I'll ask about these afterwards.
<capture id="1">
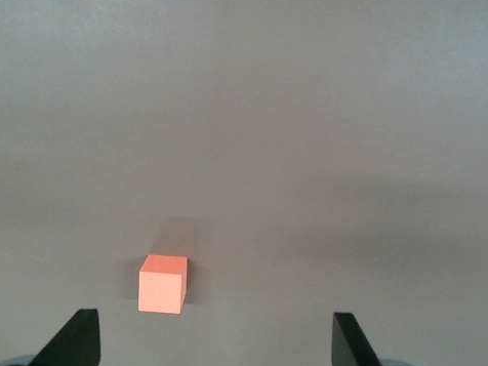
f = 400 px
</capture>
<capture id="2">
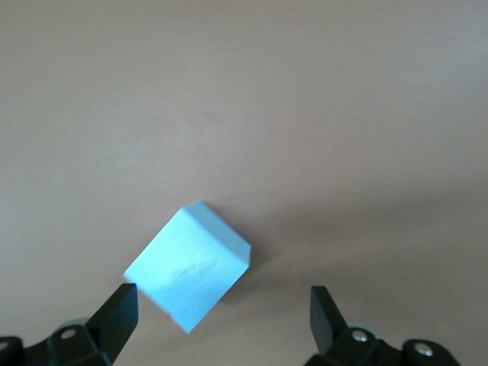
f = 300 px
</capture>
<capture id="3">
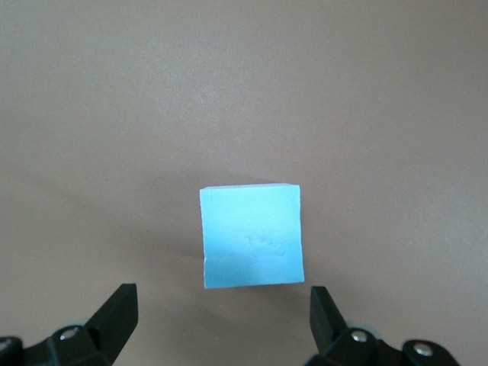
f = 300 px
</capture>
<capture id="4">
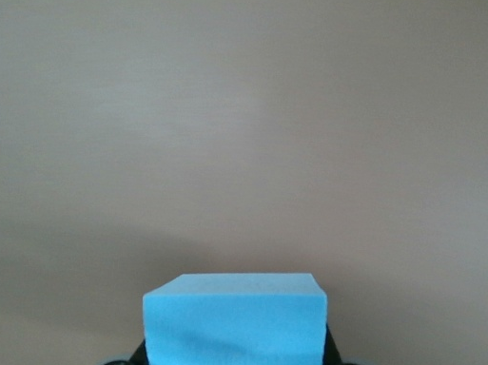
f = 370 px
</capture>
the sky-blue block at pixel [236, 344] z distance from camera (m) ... 0.121
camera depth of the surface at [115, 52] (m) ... 0.241
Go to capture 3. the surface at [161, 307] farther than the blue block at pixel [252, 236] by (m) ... 0.049
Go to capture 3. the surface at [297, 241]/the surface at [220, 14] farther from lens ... surface at [220, 14]
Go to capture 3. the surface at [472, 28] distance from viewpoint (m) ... 0.241
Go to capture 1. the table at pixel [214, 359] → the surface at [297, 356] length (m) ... 0.140
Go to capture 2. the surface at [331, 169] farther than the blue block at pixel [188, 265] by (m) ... 0.053
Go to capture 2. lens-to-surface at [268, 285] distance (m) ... 0.251
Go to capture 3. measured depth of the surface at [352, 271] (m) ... 0.238
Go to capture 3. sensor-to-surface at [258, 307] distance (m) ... 0.235
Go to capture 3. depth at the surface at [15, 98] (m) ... 0.225
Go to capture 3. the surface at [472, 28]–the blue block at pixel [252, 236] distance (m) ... 0.251
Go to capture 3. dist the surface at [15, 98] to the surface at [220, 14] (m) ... 0.172
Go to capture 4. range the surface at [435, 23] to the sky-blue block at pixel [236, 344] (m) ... 0.243
